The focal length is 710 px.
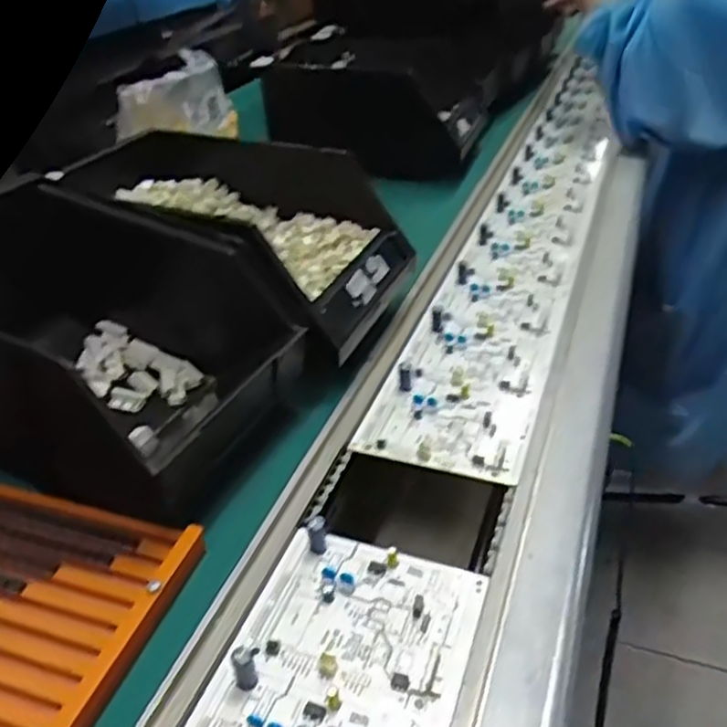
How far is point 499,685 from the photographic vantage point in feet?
1.049

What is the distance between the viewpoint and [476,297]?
62.8 centimetres

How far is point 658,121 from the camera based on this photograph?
2.989 feet

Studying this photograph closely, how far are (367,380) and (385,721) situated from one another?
0.251m

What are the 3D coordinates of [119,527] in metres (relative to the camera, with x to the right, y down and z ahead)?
(-0.134, 0.090, 0.389)

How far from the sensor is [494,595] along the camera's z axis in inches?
14.34

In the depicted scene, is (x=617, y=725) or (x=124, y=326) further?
(x=617, y=725)

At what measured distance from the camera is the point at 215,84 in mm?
759

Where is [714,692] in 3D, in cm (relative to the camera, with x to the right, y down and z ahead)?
(55.6, 52.1, 112.2)

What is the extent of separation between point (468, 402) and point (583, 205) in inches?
15.06

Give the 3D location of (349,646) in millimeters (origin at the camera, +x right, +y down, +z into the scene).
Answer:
(-7, 140, 351)

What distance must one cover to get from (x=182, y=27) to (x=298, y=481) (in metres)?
1.554

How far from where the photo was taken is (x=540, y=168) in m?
0.900

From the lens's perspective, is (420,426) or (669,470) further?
(669,470)

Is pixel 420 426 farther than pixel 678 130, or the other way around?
pixel 678 130

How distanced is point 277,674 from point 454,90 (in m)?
0.920

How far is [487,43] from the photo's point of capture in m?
1.065

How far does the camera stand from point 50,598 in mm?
356

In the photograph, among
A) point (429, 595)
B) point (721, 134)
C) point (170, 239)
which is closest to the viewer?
point (429, 595)

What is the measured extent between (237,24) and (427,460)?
1527 millimetres

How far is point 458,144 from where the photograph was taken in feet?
2.690

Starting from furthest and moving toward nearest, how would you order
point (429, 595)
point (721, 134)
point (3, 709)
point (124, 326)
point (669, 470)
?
point (669, 470) > point (721, 134) > point (124, 326) > point (429, 595) > point (3, 709)

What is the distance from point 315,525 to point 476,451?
0.419 feet
